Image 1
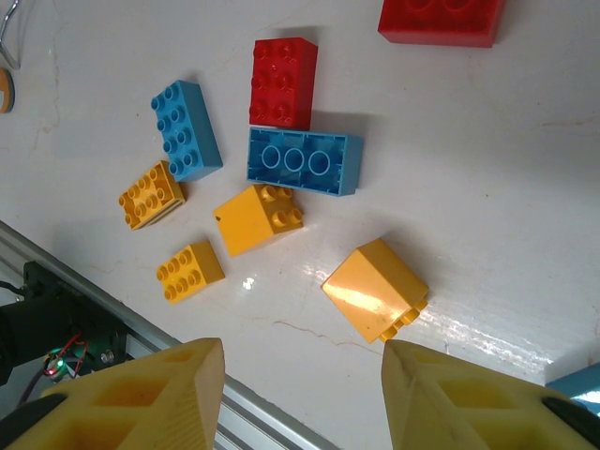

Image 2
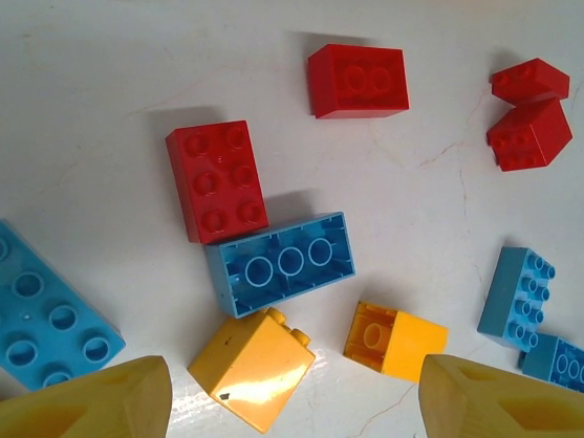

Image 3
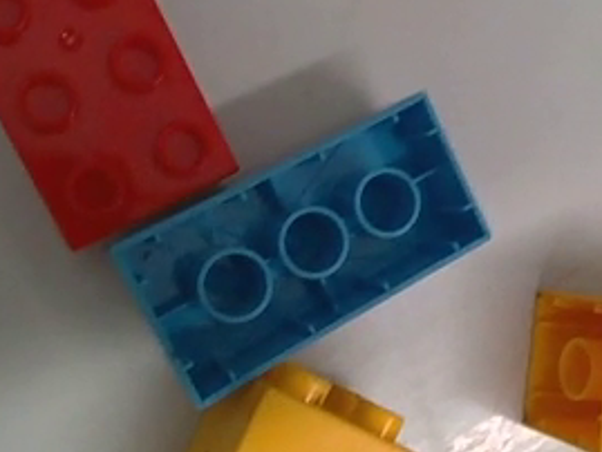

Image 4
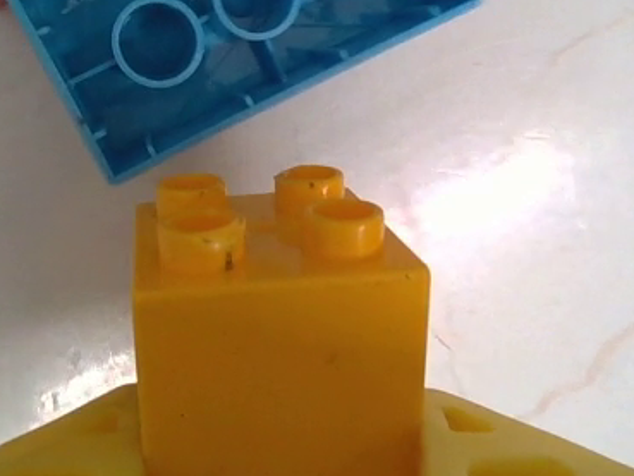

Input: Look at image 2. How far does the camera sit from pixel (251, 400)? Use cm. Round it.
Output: 16
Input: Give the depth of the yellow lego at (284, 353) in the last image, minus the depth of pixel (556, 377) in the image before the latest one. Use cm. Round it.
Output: -12
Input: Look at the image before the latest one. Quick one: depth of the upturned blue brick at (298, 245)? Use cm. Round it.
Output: 16
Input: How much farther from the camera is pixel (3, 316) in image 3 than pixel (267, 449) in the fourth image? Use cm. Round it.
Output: 9
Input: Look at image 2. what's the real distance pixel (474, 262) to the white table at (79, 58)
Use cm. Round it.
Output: 25
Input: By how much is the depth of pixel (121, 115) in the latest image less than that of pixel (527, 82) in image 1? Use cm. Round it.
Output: 6
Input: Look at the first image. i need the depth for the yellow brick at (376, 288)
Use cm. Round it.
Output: 18
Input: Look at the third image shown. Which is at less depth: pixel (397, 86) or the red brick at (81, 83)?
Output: red brick at (81, 83)
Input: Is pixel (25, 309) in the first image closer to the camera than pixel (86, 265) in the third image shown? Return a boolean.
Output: False
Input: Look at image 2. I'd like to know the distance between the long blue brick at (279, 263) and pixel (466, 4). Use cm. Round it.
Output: 22
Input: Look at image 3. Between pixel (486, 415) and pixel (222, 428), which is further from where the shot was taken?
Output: pixel (486, 415)
